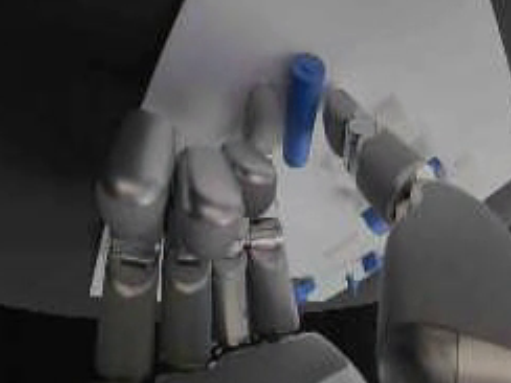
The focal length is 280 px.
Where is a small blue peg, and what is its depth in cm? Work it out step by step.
Location: (304, 111)
Edges: (301, 166), (307, 53)
Size in the image = sqrt((307 - 301)^2 + (166 - 53)^2) = 113 px
Real size: about 5.1 cm
Distance = focal length * real size / size in the image = 280 * 5.1 / 113 = 12.6 cm
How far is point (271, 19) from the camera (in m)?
0.10
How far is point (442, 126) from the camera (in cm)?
17.4
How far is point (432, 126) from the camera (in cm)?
17.2
